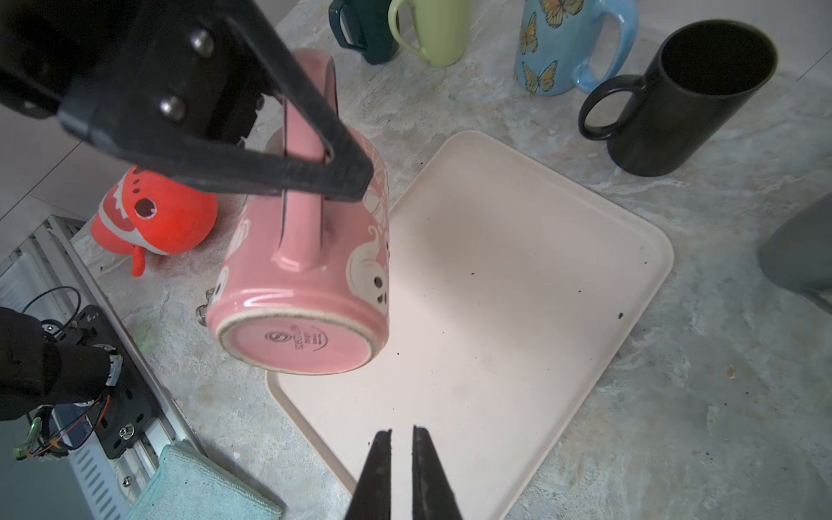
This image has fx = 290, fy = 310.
Panning a tight window horizontally from the black mug at [715, 62] toward the pink mug at [296, 315]: is that a pan to the left or right?
[a] left [b] right
-> a
Pushing it toward the image centre, which direction does the black mug at [715, 62] go: right or left?
[a] left [b] right
-> a
If you ran a tape measure from the lens to each object, which of the black mug at [715, 62] or the pink mug at [296, 315] would give the larger reading?
[a] the pink mug [b] the black mug
-> b
Does the black mug at [715, 62] fail to be nearer the lens than the pink mug at [296, 315]?
[a] yes [b] no
-> a
